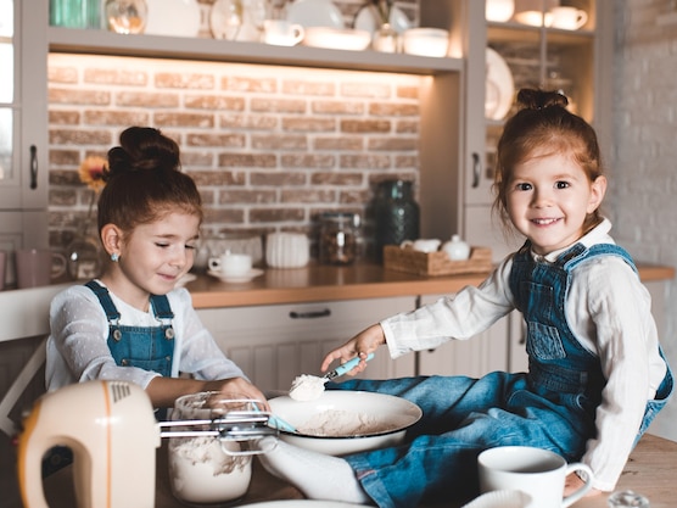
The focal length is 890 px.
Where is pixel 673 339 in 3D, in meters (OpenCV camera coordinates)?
(1.34, 0.34, 3.55)

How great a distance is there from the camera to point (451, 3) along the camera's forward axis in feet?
11.6

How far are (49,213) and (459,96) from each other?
5.28 ft

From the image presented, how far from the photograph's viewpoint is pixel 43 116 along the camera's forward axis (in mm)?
2863

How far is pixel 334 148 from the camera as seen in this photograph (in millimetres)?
3672

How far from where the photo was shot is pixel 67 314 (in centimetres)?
174

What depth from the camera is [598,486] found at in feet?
3.94

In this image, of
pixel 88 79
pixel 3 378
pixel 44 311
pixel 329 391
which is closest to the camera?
pixel 329 391

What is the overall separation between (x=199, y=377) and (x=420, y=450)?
83 cm

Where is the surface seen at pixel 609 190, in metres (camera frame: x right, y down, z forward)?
(1.18, -0.28, 3.86)

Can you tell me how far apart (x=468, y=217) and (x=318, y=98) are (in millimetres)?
775

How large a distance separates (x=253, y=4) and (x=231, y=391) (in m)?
2.33

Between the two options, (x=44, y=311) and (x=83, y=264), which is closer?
(x=44, y=311)

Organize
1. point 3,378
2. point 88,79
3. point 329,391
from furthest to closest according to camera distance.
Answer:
point 88,79 > point 3,378 > point 329,391

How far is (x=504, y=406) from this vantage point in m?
1.47

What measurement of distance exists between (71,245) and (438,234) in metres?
1.46

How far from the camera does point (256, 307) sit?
2873 millimetres

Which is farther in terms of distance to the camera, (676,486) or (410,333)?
(410,333)

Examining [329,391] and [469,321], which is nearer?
[329,391]

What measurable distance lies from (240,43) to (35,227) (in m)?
0.94

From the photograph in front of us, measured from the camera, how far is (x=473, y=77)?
3454mm

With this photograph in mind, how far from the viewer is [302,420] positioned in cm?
134

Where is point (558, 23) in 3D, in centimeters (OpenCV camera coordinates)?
(91, -95, 367)
